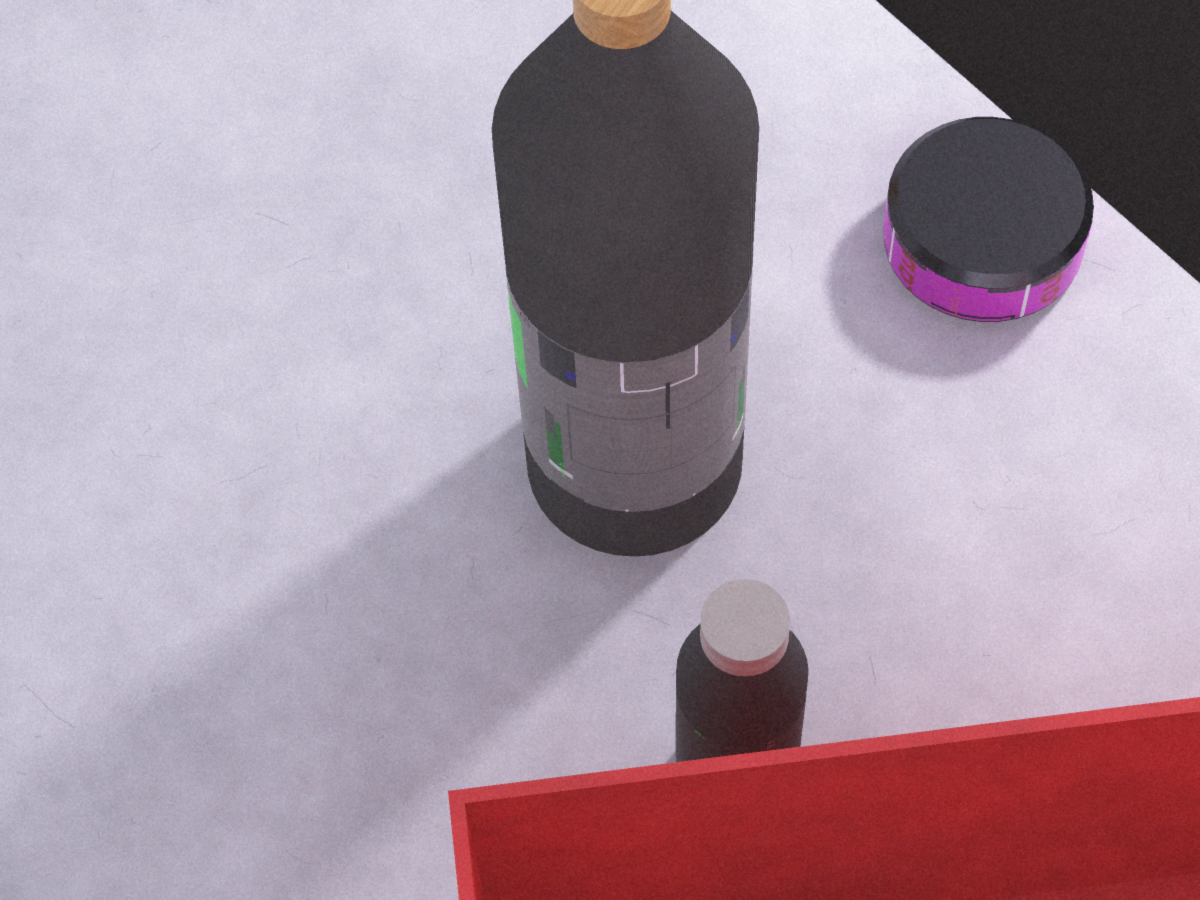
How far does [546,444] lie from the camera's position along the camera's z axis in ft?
3.224

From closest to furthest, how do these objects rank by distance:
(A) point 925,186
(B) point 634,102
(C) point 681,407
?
(B) point 634,102, (C) point 681,407, (A) point 925,186

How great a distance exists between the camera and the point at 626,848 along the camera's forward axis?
0.863m

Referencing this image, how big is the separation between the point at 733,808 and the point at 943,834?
90 mm

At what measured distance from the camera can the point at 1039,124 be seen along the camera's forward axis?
5.951 ft

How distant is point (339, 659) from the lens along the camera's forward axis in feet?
3.338

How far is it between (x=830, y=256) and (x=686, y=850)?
1.054ft

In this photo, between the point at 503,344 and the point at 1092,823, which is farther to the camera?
the point at 503,344

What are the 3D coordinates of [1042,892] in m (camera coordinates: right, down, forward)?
(0.164, 0.164, 0.963)

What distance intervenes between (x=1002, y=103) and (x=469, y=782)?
3.223 ft

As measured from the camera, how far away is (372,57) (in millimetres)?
1155

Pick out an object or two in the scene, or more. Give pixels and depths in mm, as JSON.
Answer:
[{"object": "can", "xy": [987, 218], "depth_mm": 1065}]

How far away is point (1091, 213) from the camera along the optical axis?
3.506 feet

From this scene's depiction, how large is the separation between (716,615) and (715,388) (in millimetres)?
106

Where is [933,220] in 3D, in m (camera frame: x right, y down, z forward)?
(0.137, -0.094, 1.065)

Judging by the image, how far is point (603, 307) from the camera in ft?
2.847

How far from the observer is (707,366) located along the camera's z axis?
920 millimetres

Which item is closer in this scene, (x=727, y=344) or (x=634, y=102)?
(x=634, y=102)
